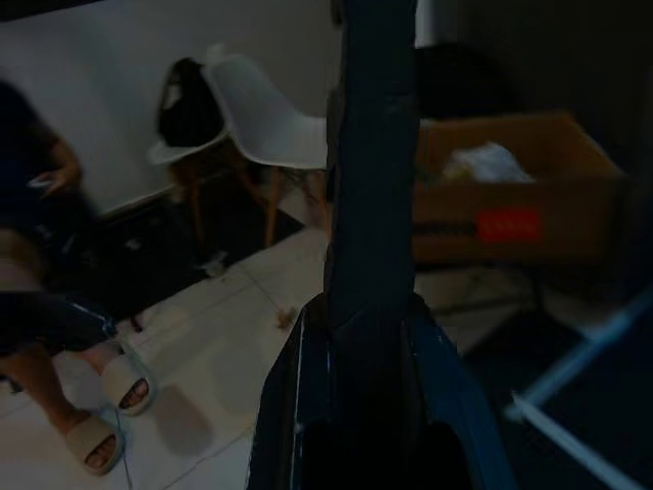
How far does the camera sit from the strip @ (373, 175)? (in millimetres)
89 millimetres.
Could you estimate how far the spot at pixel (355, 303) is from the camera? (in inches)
3.3 inches.
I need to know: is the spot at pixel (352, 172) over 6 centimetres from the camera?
Yes.
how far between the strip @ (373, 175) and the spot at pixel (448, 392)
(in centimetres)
4.5 centimetres.
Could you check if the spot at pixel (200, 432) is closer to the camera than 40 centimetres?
No.
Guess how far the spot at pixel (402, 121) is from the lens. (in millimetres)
88 millimetres.
